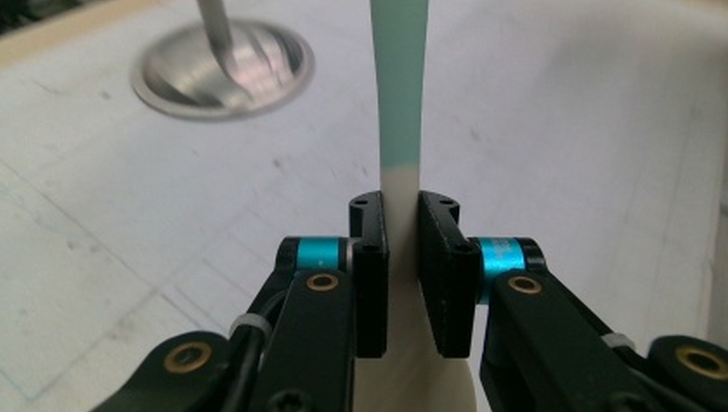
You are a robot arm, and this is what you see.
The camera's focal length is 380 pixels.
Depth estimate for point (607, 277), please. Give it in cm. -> Maybe 21.6 centimetres.
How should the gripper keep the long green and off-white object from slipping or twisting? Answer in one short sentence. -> Squeeze its sides firmly and evenly between both jaws and move it slowly.
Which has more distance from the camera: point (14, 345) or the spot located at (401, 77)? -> point (14, 345)
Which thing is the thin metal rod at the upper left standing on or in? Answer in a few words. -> A round, shiny metal dish
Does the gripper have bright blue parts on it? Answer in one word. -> Yes
